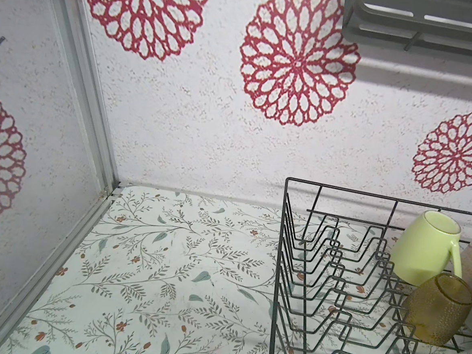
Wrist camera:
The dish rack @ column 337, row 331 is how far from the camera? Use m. 0.417 meters, roughly.
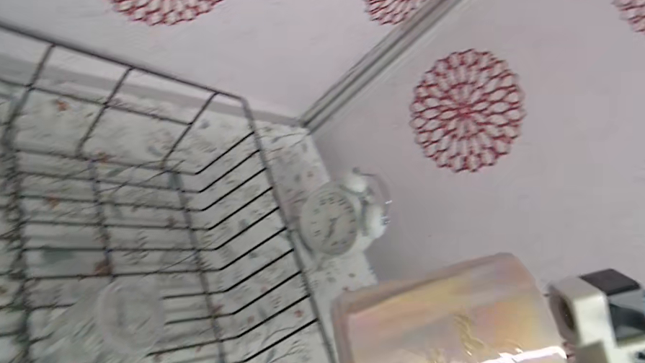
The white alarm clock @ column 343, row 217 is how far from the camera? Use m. 0.739 meters, roughly.
